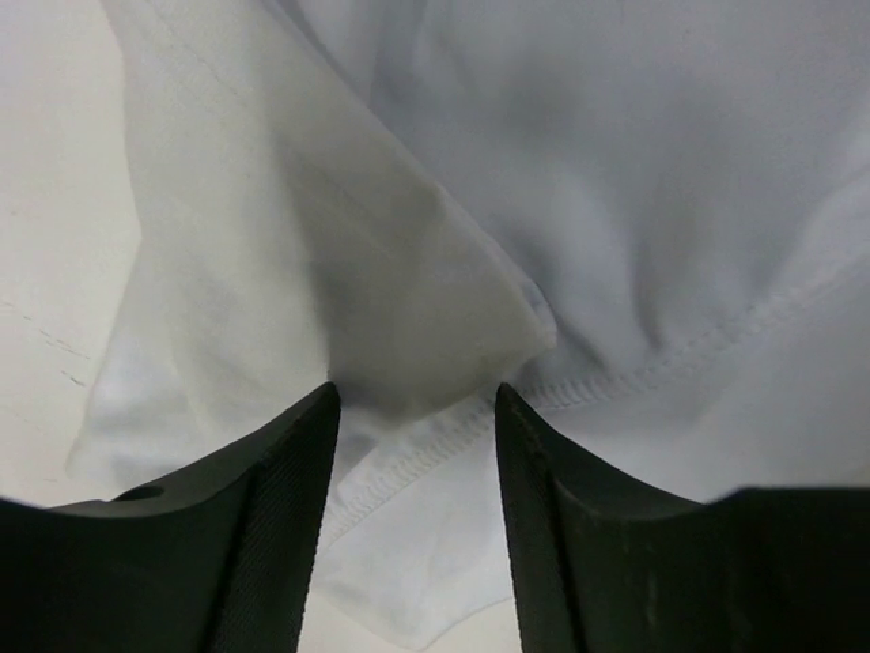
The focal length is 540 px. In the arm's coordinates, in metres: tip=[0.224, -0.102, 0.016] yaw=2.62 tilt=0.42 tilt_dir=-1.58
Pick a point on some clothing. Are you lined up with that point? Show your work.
Clothing: pixel (650, 163)
Spot straight below the gripper: (417, 382)
Offset right in the image: about 0.052 m
Offset up in the image: about 0.064 m
Image right, in the arm's axes = (cos(yaw), sin(yaw)) = (cos(2.62), sin(2.62)) = (-0.867, 0.498)
Image up, in the arm's axes = (-sin(yaw), cos(yaw)) = (-0.498, -0.867)
Move = offset right * image right + offset up * image up = 0.052 * (-0.867, 0.498) + 0.064 * (-0.498, -0.867) = (-0.077, -0.030) m
Goal = tip + move = (0.224, -0.102) + (-0.077, -0.030) = (0.147, -0.132) m
Distance to move = sqrt((-0.077)^2 + (-0.030)^2) = 0.083 m
Lined up (within 0.02 m)? 0.083 >= 0.02, so no
